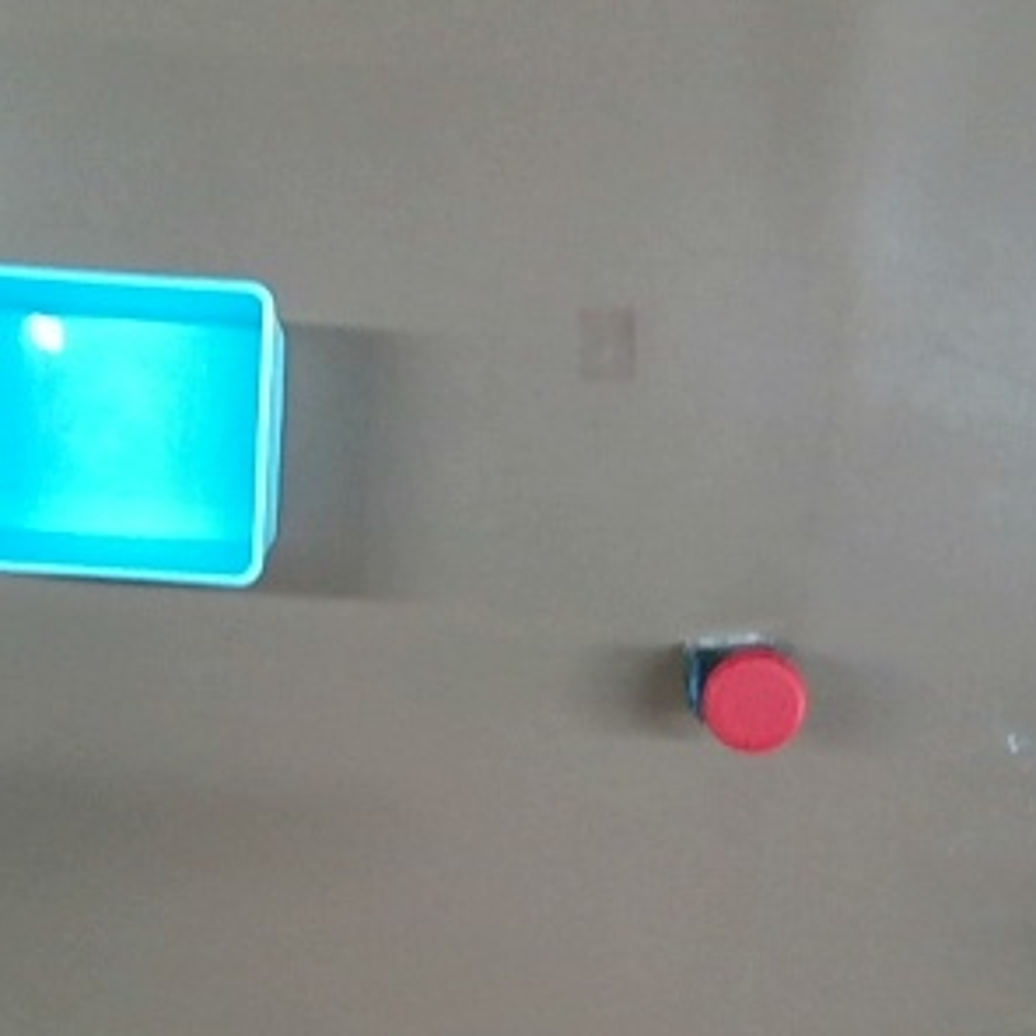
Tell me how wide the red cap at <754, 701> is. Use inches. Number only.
1.5
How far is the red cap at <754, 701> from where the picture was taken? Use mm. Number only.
505
